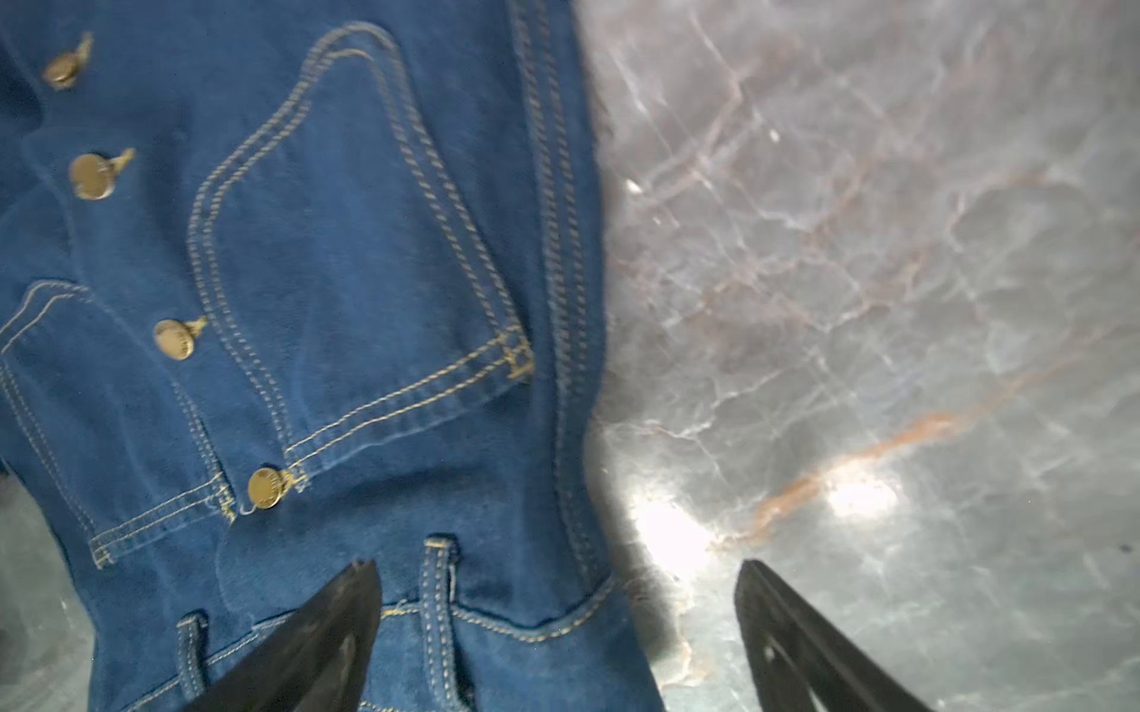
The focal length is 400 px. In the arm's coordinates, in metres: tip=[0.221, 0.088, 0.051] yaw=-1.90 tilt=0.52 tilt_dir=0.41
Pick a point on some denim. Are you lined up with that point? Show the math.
Denim: at (354, 201)
Going straight down, the gripper lands at: (604, 510)
Error right in the image ≈ -0.078 m
Error up in the image ≈ 0.094 m
Image right, in the arm's axes = (cos(yaw), sin(yaw)) = (cos(-1.90), sin(-1.90)) = (-0.323, -0.946)
Image up, in the arm's axes = (-sin(yaw), cos(yaw)) = (0.946, -0.323)
Move = error right * image right + error up * image up = -0.078 * (-0.323, -0.946) + 0.094 * (0.946, -0.323) = (0.114, 0.043) m
Target = tip + move = (0.221, 0.088) + (0.114, 0.043) = (0.335, 0.131) m
Distance to move = sqrt(0.114^2 + 0.043^2) = 0.122 m
Lined up (within 0.02 m)? 0.122 >= 0.02, so no
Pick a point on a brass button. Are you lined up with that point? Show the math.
Brass button: at (176, 334)
Going straight down, the gripper lands at: (604, 510)
Error right in the image ≈ -0.169 m
Error up in the image ≈ 0.051 m
Image right, in the arm's axes = (cos(yaw), sin(yaw)) = (cos(-1.90), sin(-1.90)) = (-0.323, -0.946)
Image up, in the arm's axes = (-sin(yaw), cos(yaw)) = (0.946, -0.323)
Move = error right * image right + error up * image up = -0.169 * (-0.323, -0.946) + 0.051 * (0.946, -0.323) = (0.103, 0.143) m
Target = tip + move = (0.221, 0.088) + (0.103, 0.143) = (0.324, 0.231) m
Distance to move = sqrt(0.103^2 + 0.143^2) = 0.176 m
Lined up (within 0.02 m)? 0.176 >= 0.02, so no
